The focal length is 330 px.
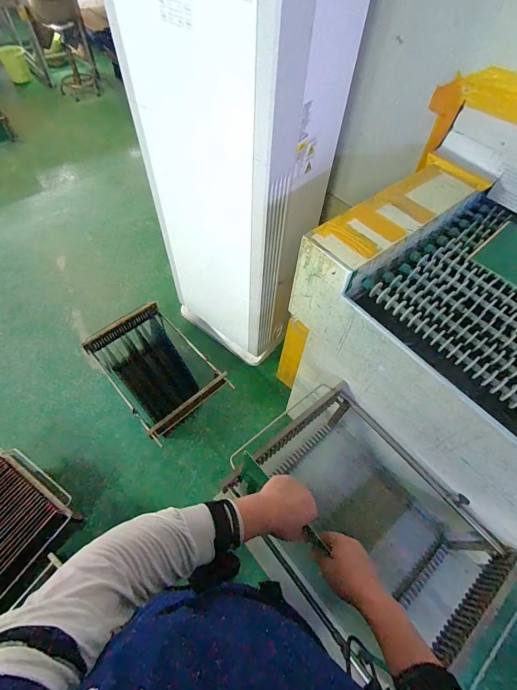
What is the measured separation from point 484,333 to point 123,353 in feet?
5.09

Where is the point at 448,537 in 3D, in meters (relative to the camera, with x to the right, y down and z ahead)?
(0.540, 0.547, 0.928)

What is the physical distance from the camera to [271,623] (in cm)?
39.8

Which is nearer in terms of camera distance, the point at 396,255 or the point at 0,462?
the point at 396,255

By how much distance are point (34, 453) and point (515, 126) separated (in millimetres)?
2163

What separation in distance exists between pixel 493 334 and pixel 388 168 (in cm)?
73.3

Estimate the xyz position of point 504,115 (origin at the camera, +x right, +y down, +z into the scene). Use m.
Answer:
(0.602, -0.563, 0.802)

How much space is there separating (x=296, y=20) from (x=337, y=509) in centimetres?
122.4

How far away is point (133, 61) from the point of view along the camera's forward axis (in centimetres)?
91.1

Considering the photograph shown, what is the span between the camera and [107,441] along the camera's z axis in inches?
63.09

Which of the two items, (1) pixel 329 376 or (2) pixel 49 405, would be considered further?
(2) pixel 49 405

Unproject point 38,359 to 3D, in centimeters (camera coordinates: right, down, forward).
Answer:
(-122.3, 8.0, 182.2)

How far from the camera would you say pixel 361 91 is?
3.384 ft

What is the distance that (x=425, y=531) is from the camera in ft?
3.08

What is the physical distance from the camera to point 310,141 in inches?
36.70

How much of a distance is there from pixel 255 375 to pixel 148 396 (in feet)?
1.84

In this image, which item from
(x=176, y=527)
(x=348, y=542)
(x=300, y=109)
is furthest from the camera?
(x=300, y=109)

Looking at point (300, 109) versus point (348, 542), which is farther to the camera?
point (300, 109)

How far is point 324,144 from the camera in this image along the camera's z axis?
1.01 meters

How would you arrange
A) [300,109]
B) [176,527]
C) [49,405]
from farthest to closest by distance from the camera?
1. [49,405]
2. [300,109]
3. [176,527]

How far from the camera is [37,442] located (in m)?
1.61

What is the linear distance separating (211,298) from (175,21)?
109.0 centimetres

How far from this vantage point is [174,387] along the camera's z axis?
5.540ft
